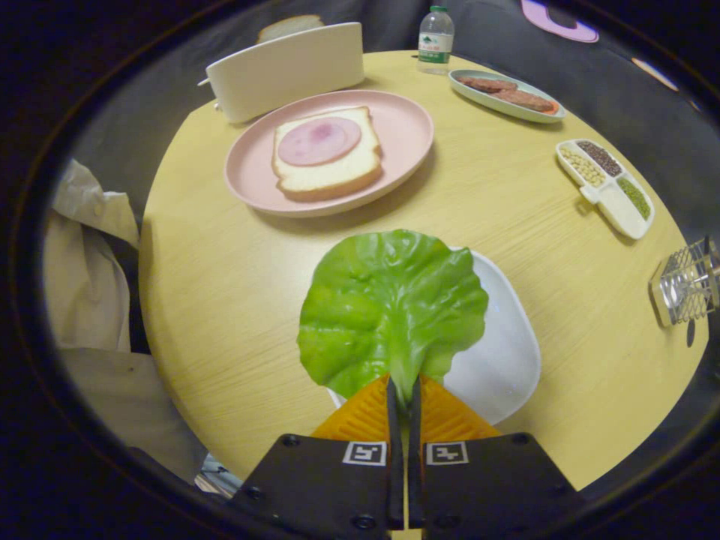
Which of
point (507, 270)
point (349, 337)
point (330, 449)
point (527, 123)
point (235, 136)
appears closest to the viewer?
point (330, 449)

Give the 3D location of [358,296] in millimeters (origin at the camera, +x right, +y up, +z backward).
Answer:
(-1, -19, -154)

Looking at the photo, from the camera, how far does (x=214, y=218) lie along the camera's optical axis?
221 millimetres

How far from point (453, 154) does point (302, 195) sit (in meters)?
0.156

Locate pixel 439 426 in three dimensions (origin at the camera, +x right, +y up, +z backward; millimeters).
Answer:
(28, -73, -77)

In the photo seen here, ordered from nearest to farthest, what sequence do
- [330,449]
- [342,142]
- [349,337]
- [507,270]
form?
[330,449], [349,337], [507,270], [342,142]

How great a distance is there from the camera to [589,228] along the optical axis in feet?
0.529

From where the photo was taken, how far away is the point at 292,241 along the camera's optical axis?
194mm

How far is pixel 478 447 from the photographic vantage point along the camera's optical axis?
2.04 inches

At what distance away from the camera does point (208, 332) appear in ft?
0.591

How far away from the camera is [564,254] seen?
161 mm

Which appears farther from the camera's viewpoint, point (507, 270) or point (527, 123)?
point (527, 123)

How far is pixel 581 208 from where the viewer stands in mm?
168

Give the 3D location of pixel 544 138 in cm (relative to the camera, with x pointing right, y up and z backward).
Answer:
(22.2, 20.4, -20.5)

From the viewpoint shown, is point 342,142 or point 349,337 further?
point 342,142

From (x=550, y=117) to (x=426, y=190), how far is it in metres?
0.241

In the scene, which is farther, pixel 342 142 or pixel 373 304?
pixel 342 142

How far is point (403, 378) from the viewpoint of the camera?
0.402ft

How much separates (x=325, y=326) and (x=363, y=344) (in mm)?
28

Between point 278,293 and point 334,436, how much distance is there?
0.128 meters

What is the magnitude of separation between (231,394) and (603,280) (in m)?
0.353

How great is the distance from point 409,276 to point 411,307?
23mm

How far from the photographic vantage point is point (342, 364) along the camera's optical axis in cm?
14.2
